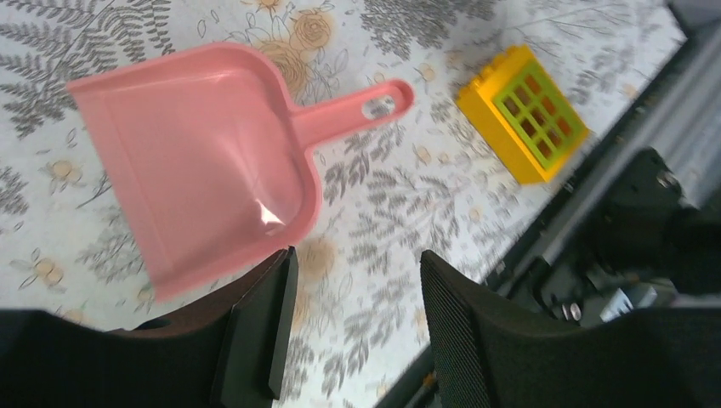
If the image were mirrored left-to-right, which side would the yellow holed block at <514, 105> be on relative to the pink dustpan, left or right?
left
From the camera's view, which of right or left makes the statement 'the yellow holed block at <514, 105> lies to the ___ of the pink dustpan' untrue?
left
